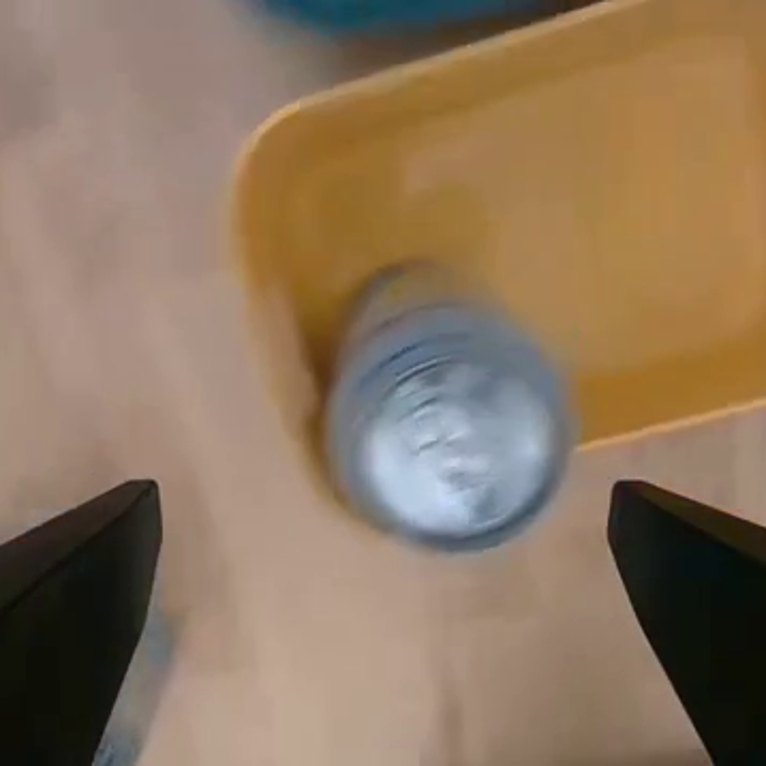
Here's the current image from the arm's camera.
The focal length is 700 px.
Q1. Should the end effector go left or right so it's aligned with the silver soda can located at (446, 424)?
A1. right

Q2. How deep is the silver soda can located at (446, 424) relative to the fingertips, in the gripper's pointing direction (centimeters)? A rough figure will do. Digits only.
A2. 6

